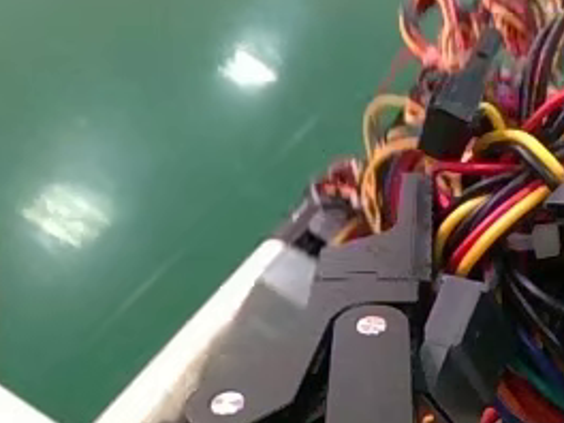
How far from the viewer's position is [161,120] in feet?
7.098

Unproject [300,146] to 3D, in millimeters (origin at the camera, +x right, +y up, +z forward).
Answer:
(51, 156, 2249)

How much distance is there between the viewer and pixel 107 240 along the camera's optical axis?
6.099 feet

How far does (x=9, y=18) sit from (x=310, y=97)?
720mm

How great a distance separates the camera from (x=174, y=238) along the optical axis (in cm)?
191.8

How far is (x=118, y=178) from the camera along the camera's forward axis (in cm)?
199.0

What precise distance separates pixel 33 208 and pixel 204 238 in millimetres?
323

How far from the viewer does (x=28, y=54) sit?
218.3cm

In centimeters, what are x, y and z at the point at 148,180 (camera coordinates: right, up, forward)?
(-26.7, 6.5, 201.5)

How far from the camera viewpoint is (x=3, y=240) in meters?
1.786

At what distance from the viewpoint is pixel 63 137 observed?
2031mm

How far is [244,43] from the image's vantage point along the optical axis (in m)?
2.484

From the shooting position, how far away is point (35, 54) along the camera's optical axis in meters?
2.191

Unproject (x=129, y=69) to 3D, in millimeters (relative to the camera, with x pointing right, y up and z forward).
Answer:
(-343, 331, 2255)
